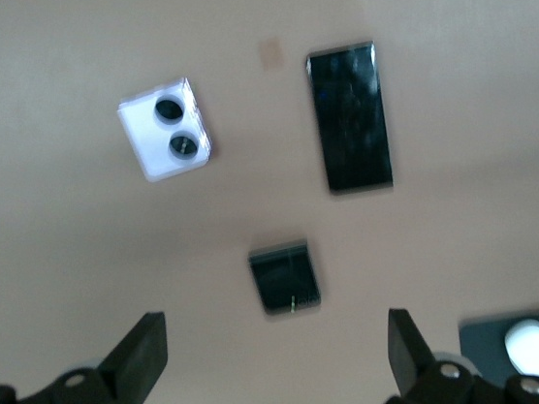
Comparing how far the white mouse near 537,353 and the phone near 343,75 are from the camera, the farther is the white mouse.
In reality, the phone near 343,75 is 0.071 metres wide.
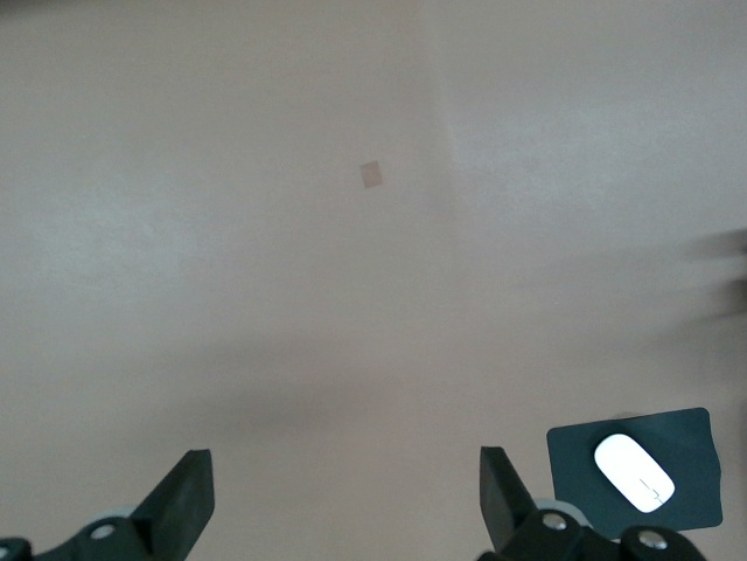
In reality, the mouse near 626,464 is 0.057 metres wide.
